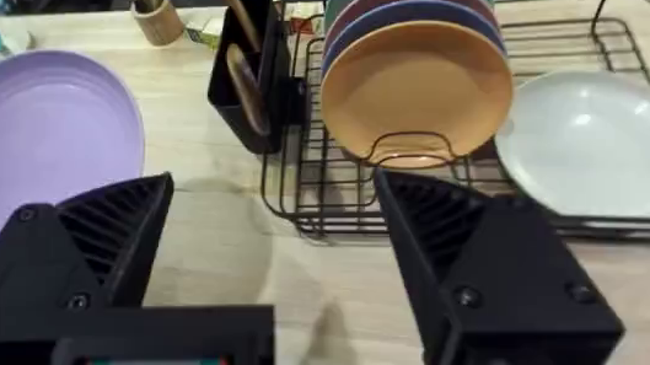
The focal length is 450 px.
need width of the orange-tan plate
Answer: About 17.5 centimeters
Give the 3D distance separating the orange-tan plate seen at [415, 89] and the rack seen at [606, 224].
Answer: About 20.6 centimeters
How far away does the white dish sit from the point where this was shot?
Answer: About 45.3 centimeters
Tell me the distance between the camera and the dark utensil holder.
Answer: About 30.2 centimeters
